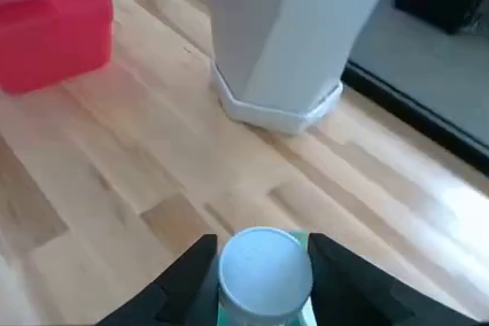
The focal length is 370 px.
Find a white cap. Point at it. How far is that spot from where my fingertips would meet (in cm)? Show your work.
Where the fingertips would meet: at (269, 250), depth ≈ 10.9 cm
White cap: at (264, 265), depth ≈ 10.5 cm
Forward = object depth − fingertip depth = 10.5 − 10.9 = -0.4 cm
Right of the fingertips ≈ -0.2 cm
Down from the fingertips ≈ 0.4 cm
Straight-line distance = √(forward² + right² + down²) = √((-0.4)² + (-0.2)² + 0.4²) = 0.6 cm
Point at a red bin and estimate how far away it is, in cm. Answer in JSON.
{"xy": [32, 23], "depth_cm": 30.2}
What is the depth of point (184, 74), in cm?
39.0
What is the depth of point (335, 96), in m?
0.365
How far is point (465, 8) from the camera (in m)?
2.188
